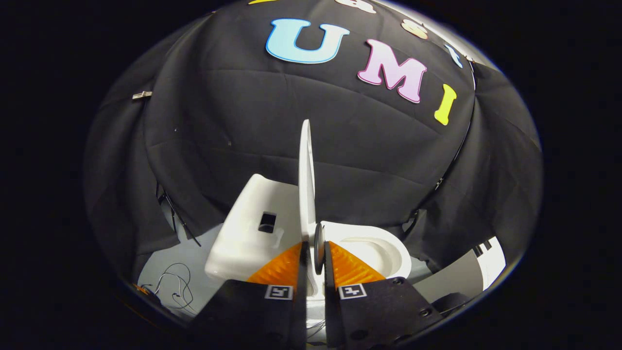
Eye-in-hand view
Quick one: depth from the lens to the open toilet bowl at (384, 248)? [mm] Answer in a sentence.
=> The distance from the camera to the open toilet bowl at (384, 248) is 598 mm.
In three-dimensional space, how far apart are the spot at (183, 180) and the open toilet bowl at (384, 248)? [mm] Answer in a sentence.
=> The open toilet bowl at (384, 248) lies at a distance from the spot at (183, 180) of about 1148 mm.
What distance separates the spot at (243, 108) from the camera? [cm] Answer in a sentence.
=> In camera coordinates, the spot at (243, 108) has a depth of 51.5 cm.
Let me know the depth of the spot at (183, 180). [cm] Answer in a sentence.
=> The spot at (183, 180) lies at roughly 66.9 cm from the camera.
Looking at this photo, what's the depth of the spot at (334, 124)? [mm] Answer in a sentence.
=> From the lens, the spot at (334, 124) is about 606 mm away.
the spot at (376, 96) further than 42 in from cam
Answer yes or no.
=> no
